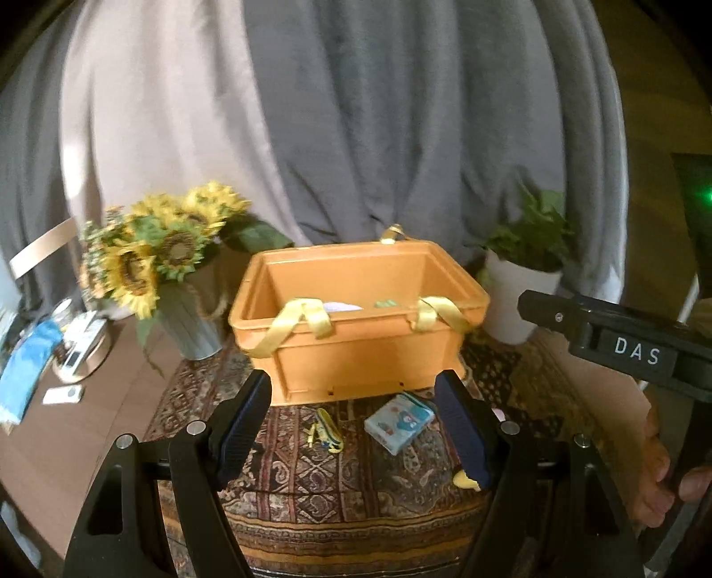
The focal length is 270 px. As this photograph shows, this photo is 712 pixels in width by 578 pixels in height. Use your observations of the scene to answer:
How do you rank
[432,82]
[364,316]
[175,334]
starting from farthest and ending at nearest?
[175,334], [432,82], [364,316]

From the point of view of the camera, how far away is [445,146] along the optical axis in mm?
357

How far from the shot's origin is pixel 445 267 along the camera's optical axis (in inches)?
15.03

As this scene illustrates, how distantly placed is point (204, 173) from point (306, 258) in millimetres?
249

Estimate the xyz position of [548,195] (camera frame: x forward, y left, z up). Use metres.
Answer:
(0.347, -0.329, 0.179)

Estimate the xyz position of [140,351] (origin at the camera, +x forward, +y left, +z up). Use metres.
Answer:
(0.413, 0.419, -0.098)

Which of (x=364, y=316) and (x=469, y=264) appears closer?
(x=364, y=316)

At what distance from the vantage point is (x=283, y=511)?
0.712 ft

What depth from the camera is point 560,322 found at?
0.357 feet

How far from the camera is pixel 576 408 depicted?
0.29 m

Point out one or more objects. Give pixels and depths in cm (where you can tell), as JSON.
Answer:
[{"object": "yellow looped cord", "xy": [325, 429]}, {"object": "brown table", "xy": [76, 436]}, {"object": "patterned rug", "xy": [356, 485], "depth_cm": 24.8}]

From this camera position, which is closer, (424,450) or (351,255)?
(424,450)

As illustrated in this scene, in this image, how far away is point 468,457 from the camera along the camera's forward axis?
2.88 inches

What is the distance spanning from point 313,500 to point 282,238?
38.1cm

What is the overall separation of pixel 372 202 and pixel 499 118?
28.6 centimetres

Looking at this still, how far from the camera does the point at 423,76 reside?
30.5cm

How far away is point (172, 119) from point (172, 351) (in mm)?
423

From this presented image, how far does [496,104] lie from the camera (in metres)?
0.33
